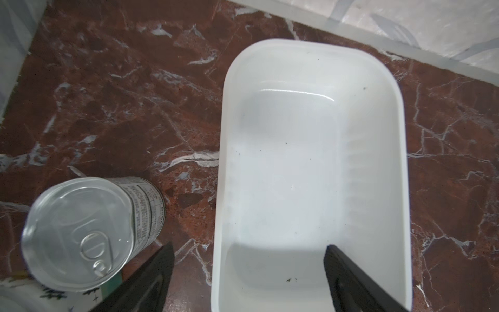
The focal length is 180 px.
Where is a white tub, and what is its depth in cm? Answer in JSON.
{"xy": [312, 169], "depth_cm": 21.5}
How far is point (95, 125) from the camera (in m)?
0.194
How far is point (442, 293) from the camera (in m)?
0.217
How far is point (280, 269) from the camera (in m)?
0.200
